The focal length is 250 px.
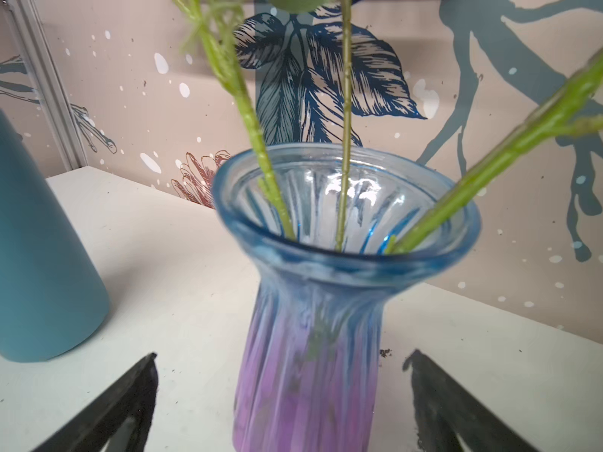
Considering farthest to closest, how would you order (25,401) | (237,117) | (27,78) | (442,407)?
1. (27,78)
2. (237,117)
3. (25,401)
4. (442,407)

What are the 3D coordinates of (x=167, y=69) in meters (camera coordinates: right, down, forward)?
(-0.244, -0.267, 0.442)

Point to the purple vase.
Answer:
[311, 352]

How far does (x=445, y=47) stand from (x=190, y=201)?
1.666 feet

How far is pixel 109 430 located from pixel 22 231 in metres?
0.219

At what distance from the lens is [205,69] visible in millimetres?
416

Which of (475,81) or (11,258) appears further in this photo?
(475,81)

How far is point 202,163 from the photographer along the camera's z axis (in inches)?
19.71

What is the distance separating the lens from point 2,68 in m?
0.493

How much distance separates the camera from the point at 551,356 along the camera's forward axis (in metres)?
0.313

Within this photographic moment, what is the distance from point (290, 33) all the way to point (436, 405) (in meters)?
0.404

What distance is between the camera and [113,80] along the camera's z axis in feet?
1.647

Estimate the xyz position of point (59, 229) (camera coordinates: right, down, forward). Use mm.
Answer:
(-224, 3, 219)

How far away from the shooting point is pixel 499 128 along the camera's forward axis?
0.303 m

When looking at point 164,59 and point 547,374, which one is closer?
point 547,374

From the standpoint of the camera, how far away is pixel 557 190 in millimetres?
305

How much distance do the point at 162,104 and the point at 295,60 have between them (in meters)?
0.293

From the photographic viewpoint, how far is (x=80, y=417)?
6.2 centimetres
